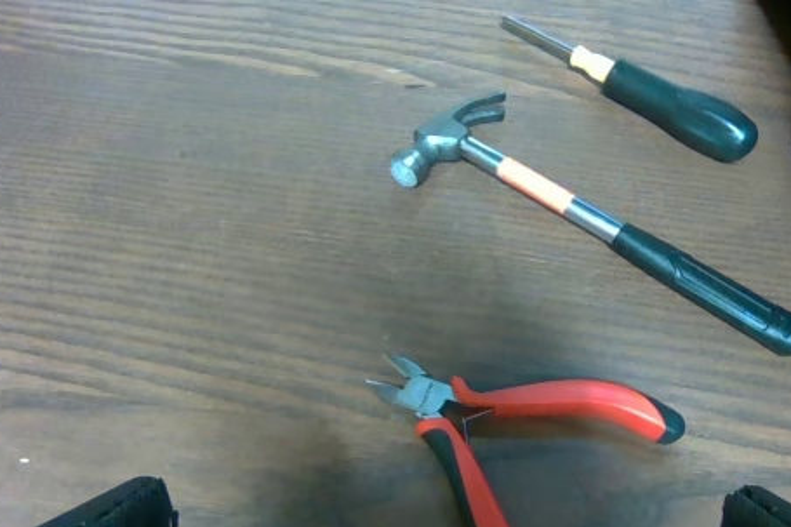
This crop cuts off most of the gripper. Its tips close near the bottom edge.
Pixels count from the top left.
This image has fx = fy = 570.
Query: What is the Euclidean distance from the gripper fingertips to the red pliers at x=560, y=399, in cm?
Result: The gap is 10.6 centimeters.
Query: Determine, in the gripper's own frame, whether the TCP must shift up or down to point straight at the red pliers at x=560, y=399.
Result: Move the gripper down.
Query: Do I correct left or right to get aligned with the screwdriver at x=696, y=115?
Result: Right, I think.
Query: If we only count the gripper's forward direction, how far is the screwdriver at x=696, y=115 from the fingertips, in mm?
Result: The screwdriver at x=696, y=115: 203 millimeters.
